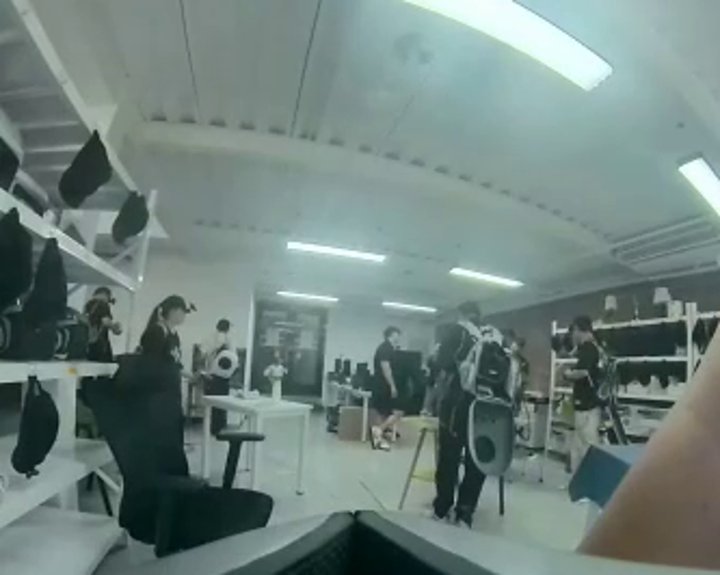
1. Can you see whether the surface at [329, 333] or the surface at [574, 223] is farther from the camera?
the surface at [329, 333]
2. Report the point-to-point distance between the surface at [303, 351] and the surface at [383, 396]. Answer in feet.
about 4.7 feet
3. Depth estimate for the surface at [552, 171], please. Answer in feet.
about 8.8 feet
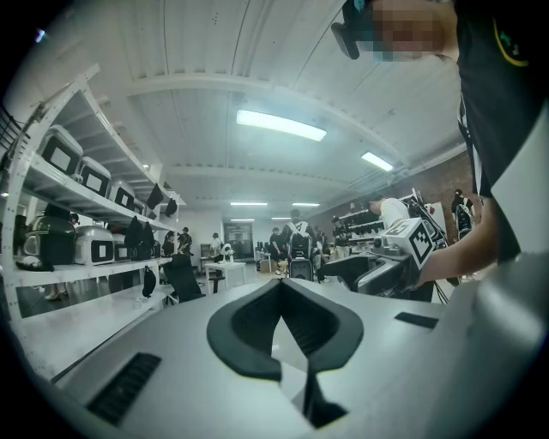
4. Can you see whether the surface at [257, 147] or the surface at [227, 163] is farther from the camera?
the surface at [227, 163]
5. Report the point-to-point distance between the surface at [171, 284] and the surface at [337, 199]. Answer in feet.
about 18.0 feet
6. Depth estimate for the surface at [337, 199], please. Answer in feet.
about 16.2 feet
